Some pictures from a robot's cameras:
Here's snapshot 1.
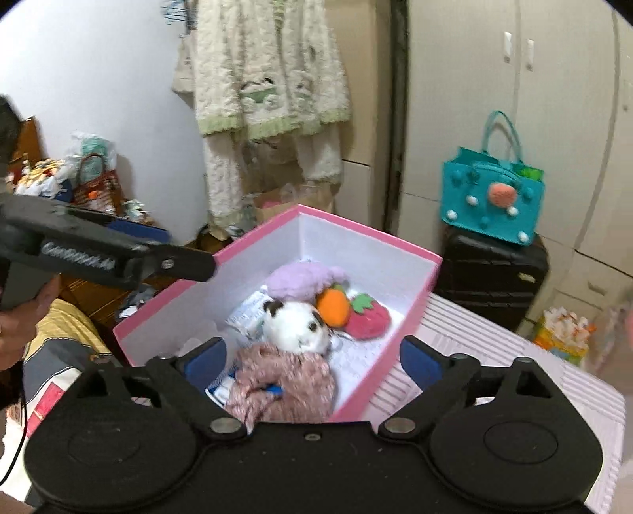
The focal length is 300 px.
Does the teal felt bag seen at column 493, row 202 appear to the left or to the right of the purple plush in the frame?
right
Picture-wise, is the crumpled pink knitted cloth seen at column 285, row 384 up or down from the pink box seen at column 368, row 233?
down
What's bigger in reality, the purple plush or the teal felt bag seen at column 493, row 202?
the teal felt bag
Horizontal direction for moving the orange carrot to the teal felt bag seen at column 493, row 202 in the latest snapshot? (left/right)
right
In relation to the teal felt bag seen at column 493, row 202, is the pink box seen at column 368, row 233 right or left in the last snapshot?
left
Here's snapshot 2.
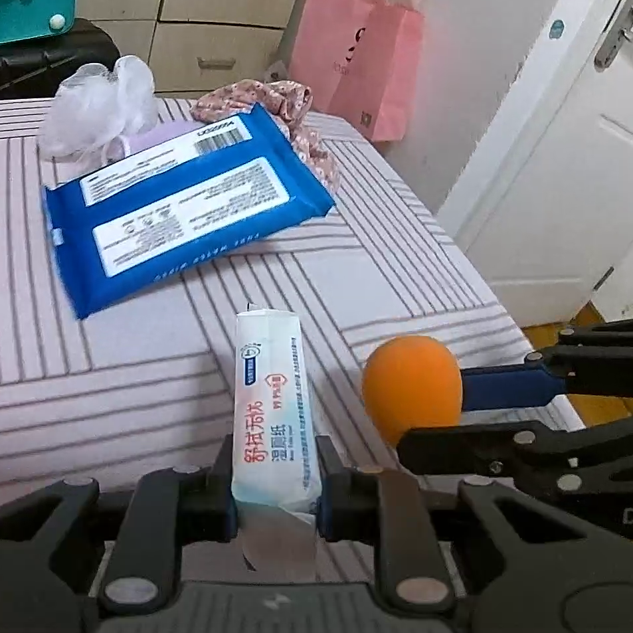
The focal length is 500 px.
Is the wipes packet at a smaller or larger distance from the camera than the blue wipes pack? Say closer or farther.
closer
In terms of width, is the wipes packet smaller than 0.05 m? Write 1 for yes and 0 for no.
1
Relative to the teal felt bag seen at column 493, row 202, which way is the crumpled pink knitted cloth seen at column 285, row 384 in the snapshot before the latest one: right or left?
left
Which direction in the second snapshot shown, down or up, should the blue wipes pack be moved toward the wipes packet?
down
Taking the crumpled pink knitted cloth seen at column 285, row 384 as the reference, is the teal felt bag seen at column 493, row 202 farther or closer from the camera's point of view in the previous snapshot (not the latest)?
farther
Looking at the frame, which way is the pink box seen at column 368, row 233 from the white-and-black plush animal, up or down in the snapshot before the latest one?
up
